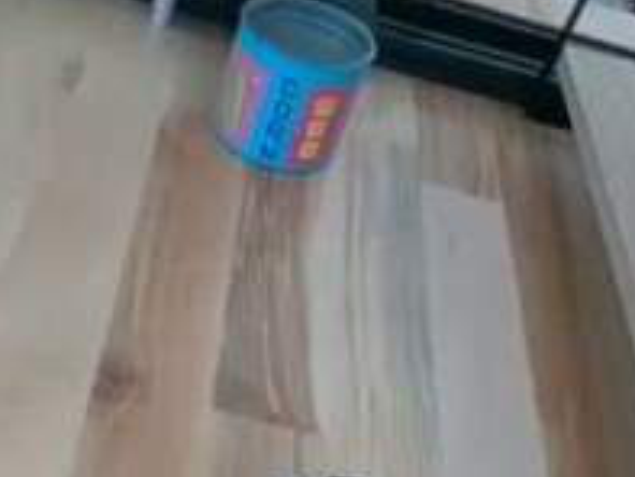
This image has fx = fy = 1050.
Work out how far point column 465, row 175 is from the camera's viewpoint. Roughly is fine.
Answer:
~57 centimeters
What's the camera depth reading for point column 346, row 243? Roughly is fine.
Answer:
~49 centimeters
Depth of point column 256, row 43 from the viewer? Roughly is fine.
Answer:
~49 centimeters
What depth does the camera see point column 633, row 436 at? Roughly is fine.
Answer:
~45 centimeters
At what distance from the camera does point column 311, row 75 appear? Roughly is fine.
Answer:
~49 centimeters
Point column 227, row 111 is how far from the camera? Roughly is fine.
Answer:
~51 centimeters
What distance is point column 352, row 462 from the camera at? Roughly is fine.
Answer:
~39 centimeters
